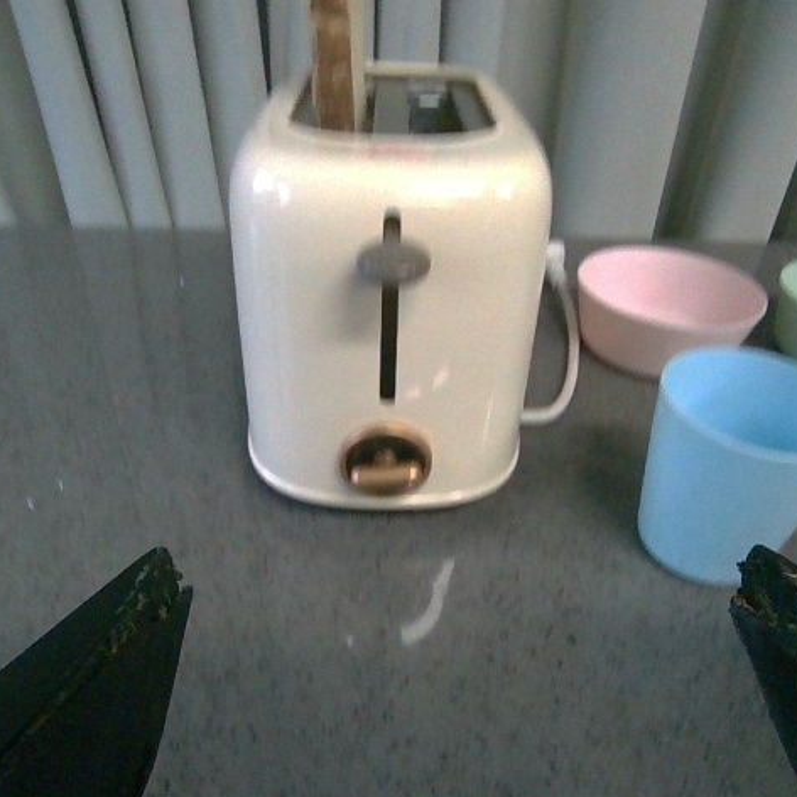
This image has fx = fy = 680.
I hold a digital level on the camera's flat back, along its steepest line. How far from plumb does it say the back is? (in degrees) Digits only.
35

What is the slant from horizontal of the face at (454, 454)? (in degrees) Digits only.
89

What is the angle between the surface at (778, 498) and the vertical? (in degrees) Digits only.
7

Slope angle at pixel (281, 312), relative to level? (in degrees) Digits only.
87

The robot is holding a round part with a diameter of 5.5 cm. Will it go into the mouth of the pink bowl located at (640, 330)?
yes

